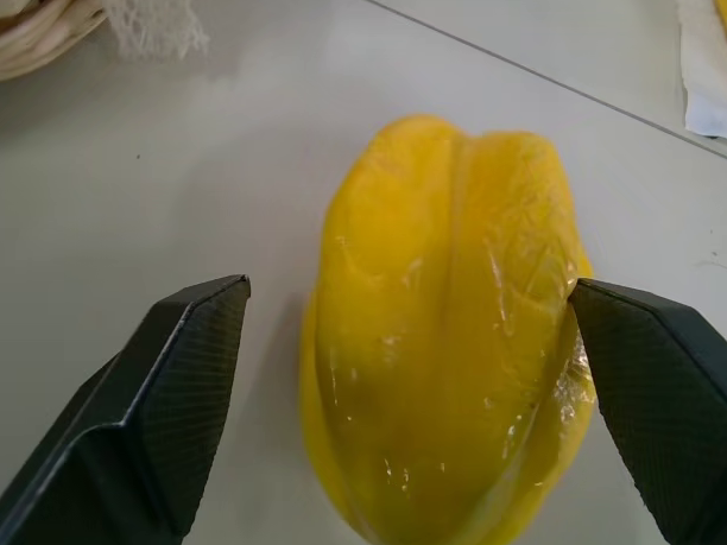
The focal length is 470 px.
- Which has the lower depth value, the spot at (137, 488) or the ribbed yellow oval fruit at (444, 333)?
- In the depth comparison of the spot at (137, 488) and the ribbed yellow oval fruit at (444, 333), the closer one is the spot at (137, 488).
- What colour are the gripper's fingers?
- The gripper's fingers are black.
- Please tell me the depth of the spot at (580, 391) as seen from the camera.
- The spot at (580, 391) lies at roughly 89 millimeters from the camera.
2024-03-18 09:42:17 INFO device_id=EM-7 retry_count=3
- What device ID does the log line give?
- The log line gives the device ID as EM-7.
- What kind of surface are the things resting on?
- A smooth, pale surface
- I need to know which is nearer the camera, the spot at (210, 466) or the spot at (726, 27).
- Between the spot at (210, 466) and the spot at (726, 27), the one more in the foreground is the spot at (210, 466).
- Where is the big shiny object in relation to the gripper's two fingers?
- The big shiny object is between the gripper's two fingers.
